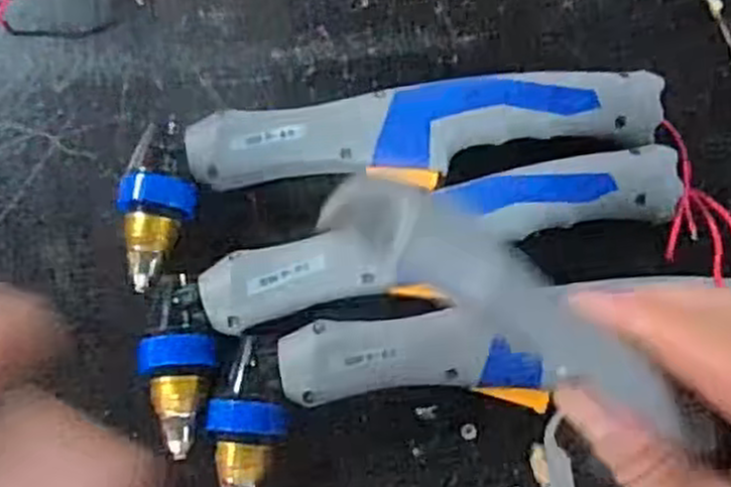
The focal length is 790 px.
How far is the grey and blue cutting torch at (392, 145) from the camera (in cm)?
39.0
